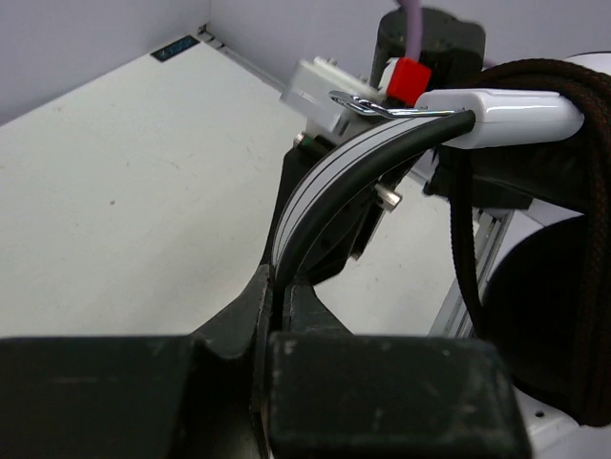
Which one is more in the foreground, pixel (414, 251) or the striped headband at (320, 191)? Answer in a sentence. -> The striped headband at (320, 191) is closest.
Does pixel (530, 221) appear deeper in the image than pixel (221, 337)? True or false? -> True
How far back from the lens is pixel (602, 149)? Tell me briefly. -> Roughly 10.9 cm from the viewpoint.
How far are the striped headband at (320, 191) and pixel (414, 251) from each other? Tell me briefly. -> 53.6 cm or so.
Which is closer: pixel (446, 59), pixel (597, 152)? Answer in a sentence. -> It's pixel (597, 152).
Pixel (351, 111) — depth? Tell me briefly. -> Looks like 18.6 cm.
